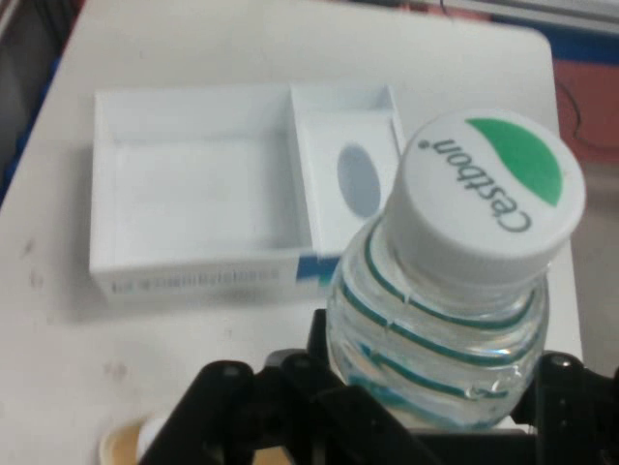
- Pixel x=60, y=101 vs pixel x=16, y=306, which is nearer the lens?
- pixel x=16, y=306
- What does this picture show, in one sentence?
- A black robotic gripper is holding a clear plastic bottle over a white table, next to an open white box with a divider.
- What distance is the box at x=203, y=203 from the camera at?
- 0.619 meters
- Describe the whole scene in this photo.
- A black gripper holds a clear plastic bottle with a white and green cap above a white table. On the table sits an open white box divided into two compartments, with a grey oval in the smaller one. Part of a tan object with something white in it shows at the bottom edge.
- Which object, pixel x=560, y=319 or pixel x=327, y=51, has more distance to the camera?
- pixel x=327, y=51
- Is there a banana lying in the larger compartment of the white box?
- No, the larger compartment is empty.
